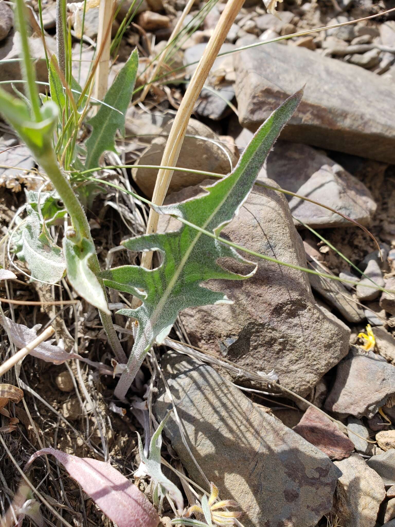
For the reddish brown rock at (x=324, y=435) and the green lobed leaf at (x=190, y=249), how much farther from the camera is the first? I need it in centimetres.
approx. 6.1 centimeters

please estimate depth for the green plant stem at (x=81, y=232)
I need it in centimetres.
approx. 23.1 centimeters

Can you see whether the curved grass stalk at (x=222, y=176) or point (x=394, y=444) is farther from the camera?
point (x=394, y=444)

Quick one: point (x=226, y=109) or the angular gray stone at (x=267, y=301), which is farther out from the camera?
point (x=226, y=109)

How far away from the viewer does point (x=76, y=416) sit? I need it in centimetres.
approx. 32.2 centimeters

